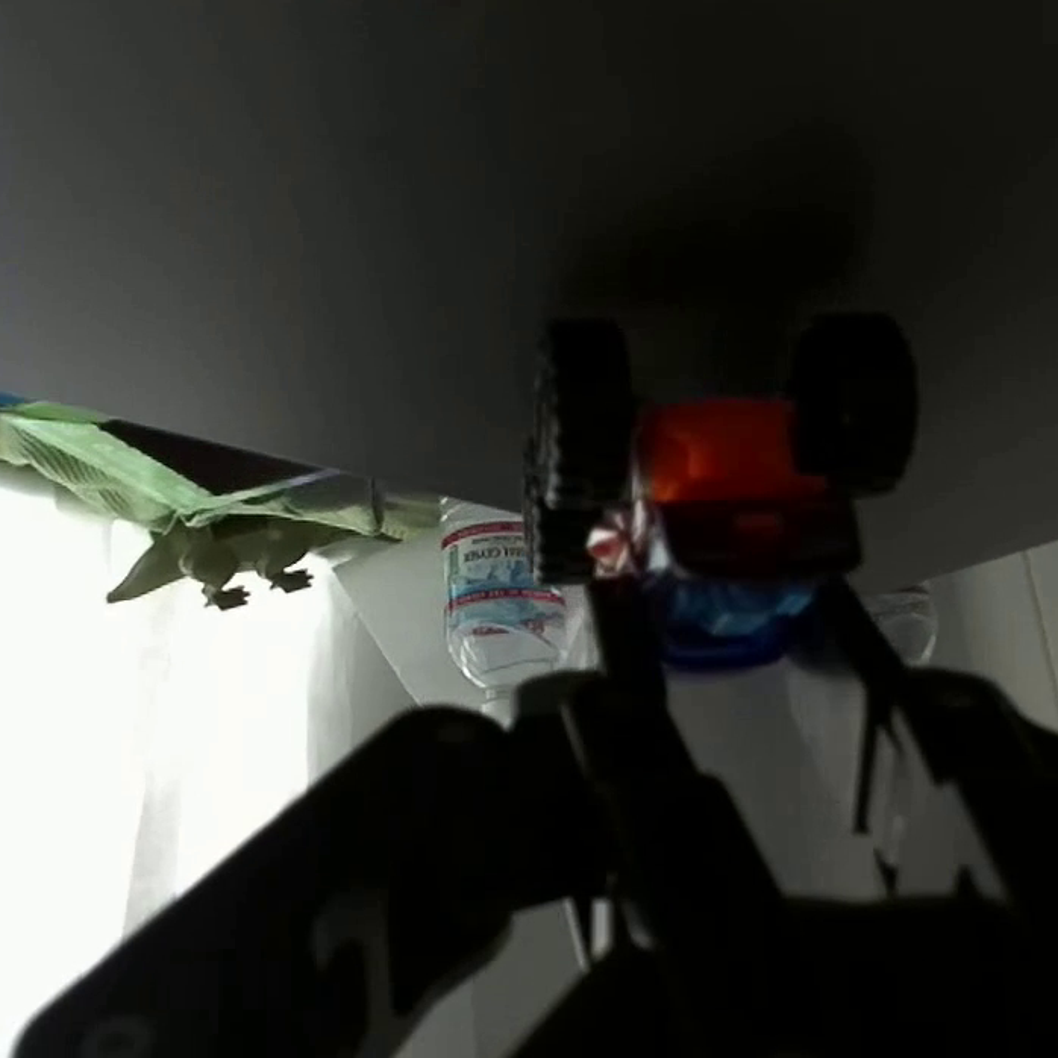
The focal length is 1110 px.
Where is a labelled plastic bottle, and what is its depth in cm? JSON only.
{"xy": [505, 616], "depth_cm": 56.6}
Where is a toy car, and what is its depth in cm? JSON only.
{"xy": [687, 494], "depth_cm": 13.4}
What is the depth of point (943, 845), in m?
0.10
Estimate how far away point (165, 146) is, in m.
0.13
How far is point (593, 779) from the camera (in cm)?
11.4
